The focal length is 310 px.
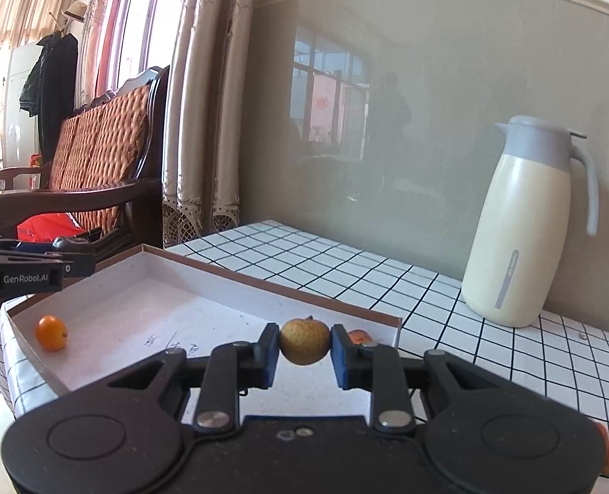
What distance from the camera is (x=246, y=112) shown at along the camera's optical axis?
2.284ft

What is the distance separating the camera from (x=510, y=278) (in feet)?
1.059

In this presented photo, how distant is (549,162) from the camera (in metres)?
0.277

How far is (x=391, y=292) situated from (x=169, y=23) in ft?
4.693

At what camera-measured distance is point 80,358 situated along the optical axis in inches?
8.71

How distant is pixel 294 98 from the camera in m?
0.612

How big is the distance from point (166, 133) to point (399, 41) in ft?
1.770

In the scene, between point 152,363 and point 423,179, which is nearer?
point 152,363

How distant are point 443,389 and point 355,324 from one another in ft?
0.722

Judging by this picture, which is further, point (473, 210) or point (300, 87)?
point (300, 87)

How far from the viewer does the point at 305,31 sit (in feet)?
1.824

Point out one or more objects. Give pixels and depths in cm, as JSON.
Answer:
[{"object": "kumquat", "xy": [51, 332], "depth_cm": 21.1}, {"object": "cream thermos jug", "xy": [523, 225], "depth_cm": 30.5}, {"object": "small yellowish-brown fruit", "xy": [305, 341], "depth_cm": 12.7}, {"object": "checked tablecloth", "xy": [395, 283], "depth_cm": 44.5}]

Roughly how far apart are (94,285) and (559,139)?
58.8 cm

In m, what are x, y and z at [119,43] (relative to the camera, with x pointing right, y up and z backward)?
(-1.174, 1.313, -1.380)

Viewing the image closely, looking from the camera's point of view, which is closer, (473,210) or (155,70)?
(473,210)

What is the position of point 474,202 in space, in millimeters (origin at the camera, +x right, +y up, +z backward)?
(280, 76, -453)

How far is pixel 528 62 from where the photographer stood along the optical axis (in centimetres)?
33.3

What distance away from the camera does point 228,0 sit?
1.742 feet
